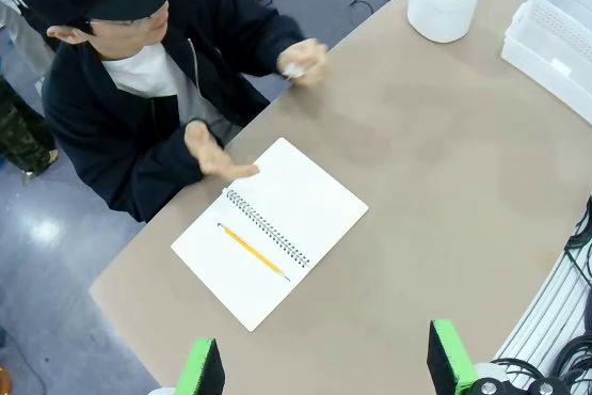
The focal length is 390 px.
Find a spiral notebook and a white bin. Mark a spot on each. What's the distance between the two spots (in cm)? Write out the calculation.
Spiral notebook: at (280, 219), depth ≈ 64.5 cm
White bin: at (547, 43), depth ≈ 69.1 cm
Difference across the image ≈ 74.5 cm
Depth difference = 69.1 - 64.5 = 4.6 cm
Straight-line distance = sqrt(difference across the image^2 + depth difference^2) = sqrt(74.5^2 + 4.6^2) = 74.6 cm
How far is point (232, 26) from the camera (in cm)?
68.7
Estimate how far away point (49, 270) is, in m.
1.639
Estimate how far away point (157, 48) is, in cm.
60.8
